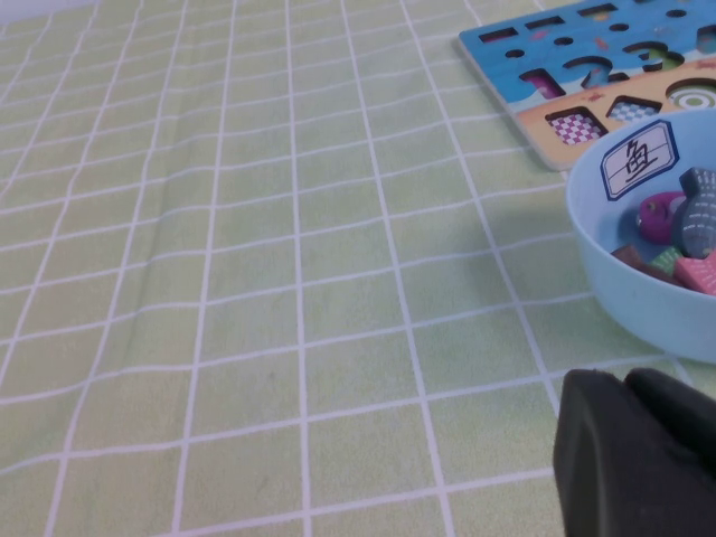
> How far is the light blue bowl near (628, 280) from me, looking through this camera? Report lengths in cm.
24.4
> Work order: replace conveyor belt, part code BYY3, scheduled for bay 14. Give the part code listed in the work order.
BYY3
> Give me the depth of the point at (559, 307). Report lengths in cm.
29.4
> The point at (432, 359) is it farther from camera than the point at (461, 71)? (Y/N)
N.
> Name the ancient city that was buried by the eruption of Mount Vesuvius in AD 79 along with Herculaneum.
Pompeii
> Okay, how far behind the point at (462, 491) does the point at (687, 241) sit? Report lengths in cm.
4.3
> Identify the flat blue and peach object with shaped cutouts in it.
It looks like a puzzle board with shaped slots for pieces.
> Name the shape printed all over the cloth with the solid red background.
The cloth is pale green with a white grid.
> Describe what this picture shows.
A light blue bowl holding colorful pieces sits near a puzzle board with cutouts on a pale green surface with a white grid, with part of a dark gripper at the lower right.
